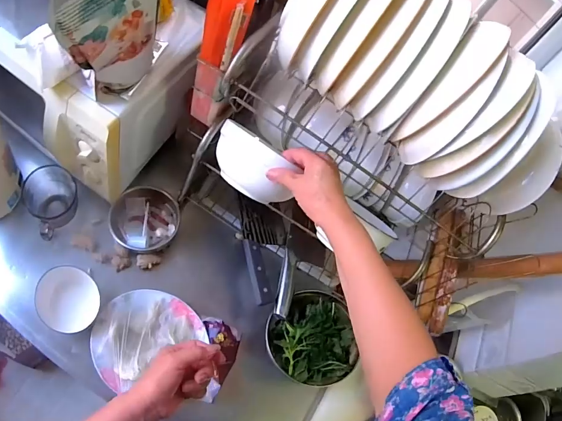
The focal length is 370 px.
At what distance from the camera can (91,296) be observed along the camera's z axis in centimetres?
54.5

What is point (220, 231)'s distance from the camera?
30.62 inches

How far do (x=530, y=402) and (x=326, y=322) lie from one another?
86.4 centimetres

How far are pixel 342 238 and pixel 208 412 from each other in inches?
19.71

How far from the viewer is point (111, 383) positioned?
51.3 centimetres

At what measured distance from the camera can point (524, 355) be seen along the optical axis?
620 millimetres

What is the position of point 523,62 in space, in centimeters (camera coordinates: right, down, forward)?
(27.1, -15.5, 32.0)

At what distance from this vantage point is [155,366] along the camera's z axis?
386 millimetres

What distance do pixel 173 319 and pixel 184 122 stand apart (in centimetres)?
38.1

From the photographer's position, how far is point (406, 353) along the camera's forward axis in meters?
0.34

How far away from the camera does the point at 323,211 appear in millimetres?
416

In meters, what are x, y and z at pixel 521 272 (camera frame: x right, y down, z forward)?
(0.418, 0.120, 0.541)

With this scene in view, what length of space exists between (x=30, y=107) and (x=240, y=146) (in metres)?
0.51

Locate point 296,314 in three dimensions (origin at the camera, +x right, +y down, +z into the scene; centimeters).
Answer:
(2.8, 18.5, 63.7)

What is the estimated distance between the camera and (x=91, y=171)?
0.56m

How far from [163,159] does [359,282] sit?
0.51 m

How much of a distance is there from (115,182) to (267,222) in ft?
0.95

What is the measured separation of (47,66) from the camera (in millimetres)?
385
